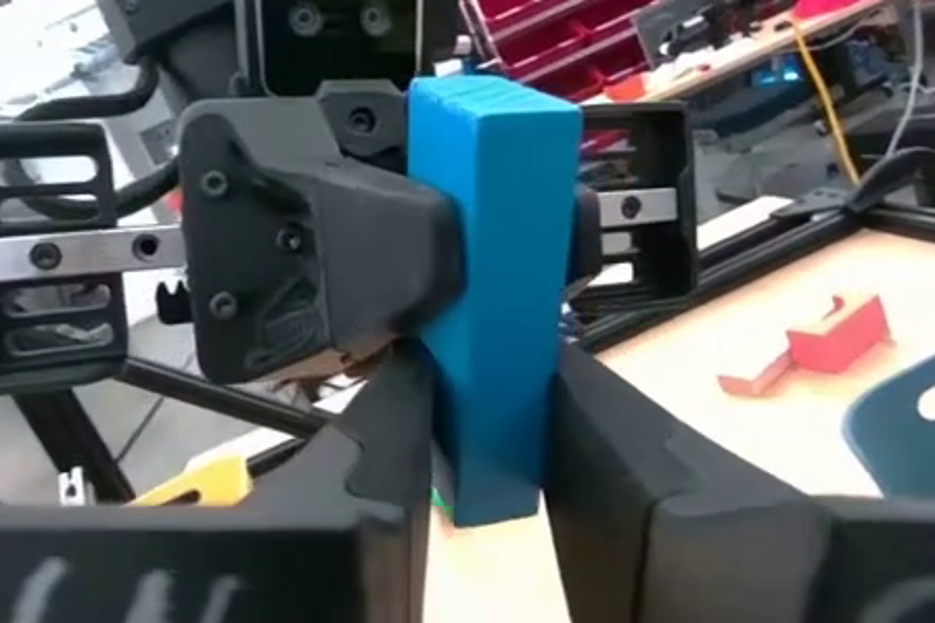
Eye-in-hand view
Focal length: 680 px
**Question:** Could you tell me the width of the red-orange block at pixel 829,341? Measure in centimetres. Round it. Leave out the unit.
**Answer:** 3

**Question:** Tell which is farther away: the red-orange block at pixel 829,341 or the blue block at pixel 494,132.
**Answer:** red-orange block

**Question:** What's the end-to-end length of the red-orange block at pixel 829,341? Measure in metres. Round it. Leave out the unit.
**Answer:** 0.07

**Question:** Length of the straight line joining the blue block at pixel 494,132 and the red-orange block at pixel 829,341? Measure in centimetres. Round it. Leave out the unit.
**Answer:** 44

